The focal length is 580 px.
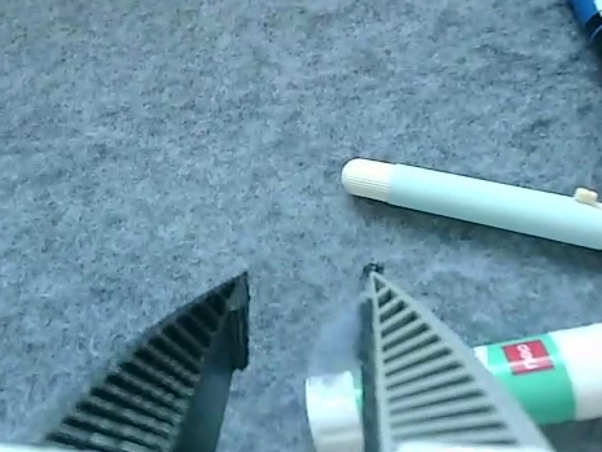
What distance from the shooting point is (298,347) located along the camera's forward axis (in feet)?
0.522

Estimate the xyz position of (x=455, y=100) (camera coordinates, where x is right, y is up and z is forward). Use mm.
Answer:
(46, 38, 177)

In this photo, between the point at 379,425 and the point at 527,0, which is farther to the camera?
the point at 527,0

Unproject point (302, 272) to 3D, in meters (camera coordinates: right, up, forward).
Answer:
(0.000, -0.013, 0.166)

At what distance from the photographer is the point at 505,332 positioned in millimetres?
153

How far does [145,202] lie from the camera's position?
0.597ft

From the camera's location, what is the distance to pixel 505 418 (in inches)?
3.47

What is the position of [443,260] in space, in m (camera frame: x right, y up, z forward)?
(0.038, -0.009, 0.161)

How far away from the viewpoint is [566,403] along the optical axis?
134mm

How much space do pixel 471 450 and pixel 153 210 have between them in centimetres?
12.6

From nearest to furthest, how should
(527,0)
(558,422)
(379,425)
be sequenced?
(379,425) < (558,422) < (527,0)

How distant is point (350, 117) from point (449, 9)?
50 millimetres

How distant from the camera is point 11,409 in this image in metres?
0.166

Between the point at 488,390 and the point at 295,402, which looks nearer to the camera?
the point at 488,390

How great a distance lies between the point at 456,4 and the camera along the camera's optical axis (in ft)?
0.624

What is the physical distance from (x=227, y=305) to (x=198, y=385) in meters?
0.028

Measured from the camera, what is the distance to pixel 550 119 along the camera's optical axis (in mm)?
170

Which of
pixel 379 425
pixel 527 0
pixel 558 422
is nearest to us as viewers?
pixel 379 425

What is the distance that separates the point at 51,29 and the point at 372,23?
12.2 cm

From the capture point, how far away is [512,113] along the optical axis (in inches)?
6.80

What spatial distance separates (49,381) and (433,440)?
0.404 feet

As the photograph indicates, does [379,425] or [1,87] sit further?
[1,87]

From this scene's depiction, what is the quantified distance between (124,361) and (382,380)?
0.149 feet
